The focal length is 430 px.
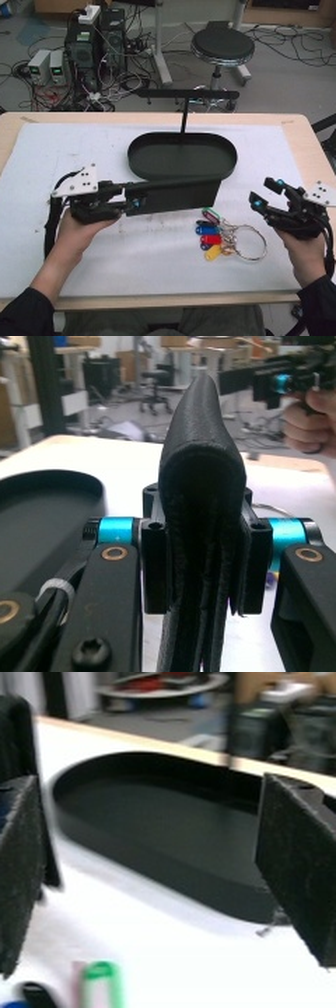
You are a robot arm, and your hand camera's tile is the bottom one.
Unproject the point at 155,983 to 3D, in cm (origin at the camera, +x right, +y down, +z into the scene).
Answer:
(-0.8, 8.2, 24.7)

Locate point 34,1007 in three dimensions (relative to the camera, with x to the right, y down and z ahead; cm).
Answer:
(-7.2, 9.0, 22.2)

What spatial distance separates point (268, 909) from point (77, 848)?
0.17 metres

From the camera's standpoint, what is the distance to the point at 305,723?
5.519ft

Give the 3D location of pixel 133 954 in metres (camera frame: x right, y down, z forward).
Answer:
(-0.022, 0.071, 0.265)

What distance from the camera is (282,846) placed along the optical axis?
109 mm

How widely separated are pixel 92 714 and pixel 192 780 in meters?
2.50

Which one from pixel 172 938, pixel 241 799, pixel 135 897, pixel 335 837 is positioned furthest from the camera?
pixel 241 799

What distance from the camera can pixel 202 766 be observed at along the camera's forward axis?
44.0 centimetres

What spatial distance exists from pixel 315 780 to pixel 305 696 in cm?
147.6

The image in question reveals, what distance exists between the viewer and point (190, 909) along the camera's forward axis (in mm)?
299

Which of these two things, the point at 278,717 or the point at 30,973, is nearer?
the point at 30,973

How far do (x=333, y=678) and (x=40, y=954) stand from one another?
240.7 cm

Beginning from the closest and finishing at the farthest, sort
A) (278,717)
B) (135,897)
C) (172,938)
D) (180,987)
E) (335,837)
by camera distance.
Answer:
(335,837) < (180,987) < (172,938) < (135,897) < (278,717)

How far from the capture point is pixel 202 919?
0.29m

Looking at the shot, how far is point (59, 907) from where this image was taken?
0.30 meters

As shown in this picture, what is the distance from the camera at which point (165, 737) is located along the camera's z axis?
8.291ft

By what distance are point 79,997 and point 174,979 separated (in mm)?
55

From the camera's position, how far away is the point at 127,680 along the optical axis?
301.6cm

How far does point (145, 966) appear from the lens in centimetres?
25.7

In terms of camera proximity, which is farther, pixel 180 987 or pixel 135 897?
pixel 135 897

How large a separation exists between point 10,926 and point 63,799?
35.9cm

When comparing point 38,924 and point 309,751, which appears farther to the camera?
point 309,751
